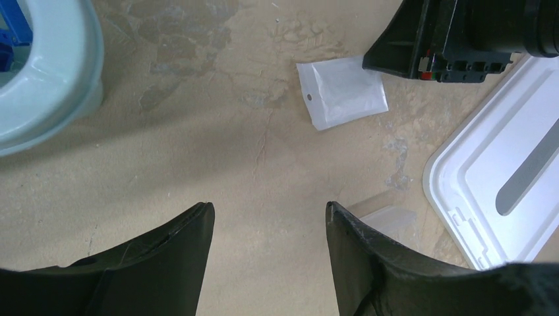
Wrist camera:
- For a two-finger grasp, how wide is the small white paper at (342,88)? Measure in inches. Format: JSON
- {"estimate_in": 2.3}
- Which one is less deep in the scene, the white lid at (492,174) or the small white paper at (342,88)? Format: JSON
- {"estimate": "small white paper"}
